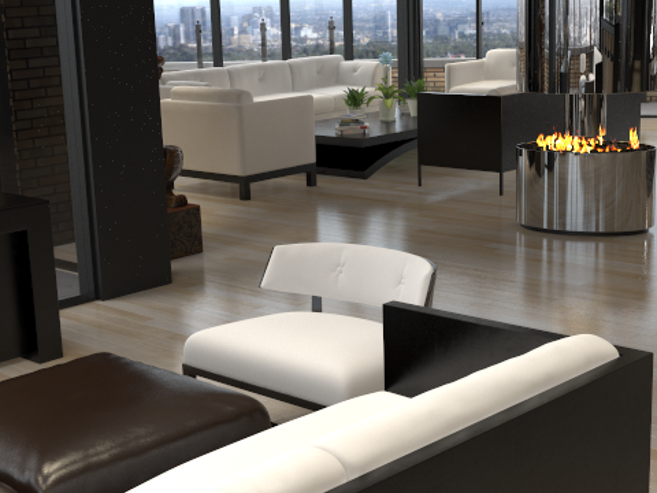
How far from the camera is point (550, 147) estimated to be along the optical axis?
25.7 ft

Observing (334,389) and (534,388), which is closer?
(534,388)

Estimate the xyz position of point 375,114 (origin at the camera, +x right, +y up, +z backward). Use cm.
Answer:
(45, 128, -1180)

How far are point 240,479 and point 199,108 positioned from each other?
7.63m

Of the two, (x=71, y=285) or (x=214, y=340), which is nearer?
(x=214, y=340)

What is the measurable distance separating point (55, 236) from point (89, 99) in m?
0.75

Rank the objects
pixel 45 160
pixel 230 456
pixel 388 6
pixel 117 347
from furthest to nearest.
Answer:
1. pixel 388 6
2. pixel 45 160
3. pixel 117 347
4. pixel 230 456

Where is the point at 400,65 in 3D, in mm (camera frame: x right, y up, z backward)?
(842, 2138, -14364)

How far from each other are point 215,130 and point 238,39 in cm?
323

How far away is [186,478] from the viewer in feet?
9.28

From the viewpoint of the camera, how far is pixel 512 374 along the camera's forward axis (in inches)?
104

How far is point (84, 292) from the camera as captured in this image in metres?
6.53

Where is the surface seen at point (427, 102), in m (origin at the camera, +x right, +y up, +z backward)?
(0.77, 1.13, -9.53)

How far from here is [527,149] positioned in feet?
25.7

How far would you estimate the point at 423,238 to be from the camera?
25.6 feet

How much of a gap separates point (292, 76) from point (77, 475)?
975cm

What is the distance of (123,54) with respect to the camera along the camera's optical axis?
21.0 ft

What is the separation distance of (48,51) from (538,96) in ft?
14.5

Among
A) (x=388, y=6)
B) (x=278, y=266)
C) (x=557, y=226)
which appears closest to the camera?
(x=278, y=266)

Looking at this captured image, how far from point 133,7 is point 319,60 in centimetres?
655

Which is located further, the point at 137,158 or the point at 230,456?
the point at 137,158

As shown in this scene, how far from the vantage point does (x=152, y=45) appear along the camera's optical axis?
6549mm

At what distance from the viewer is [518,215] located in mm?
8027
